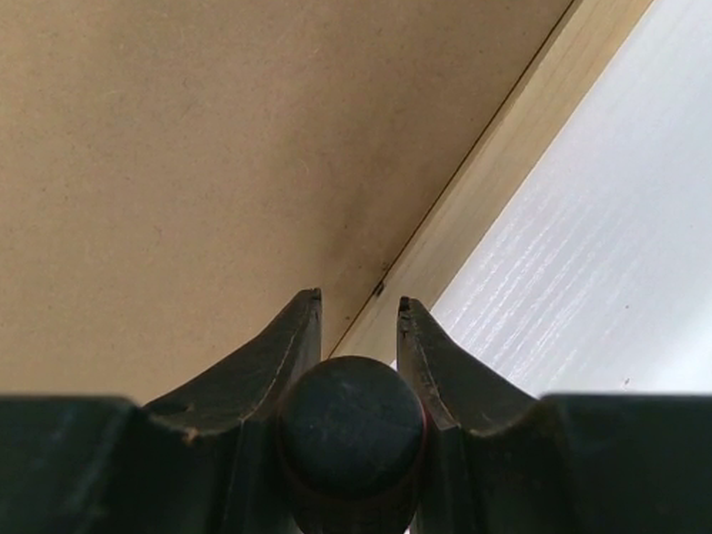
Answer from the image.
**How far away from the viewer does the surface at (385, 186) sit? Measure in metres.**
0.157 m

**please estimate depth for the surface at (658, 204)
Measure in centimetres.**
16.6 cm

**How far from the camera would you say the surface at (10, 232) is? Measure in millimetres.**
156 mm

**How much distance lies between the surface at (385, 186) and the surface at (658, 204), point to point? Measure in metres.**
0.084 m

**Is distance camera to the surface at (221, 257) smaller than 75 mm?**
No

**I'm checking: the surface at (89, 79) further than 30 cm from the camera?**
No

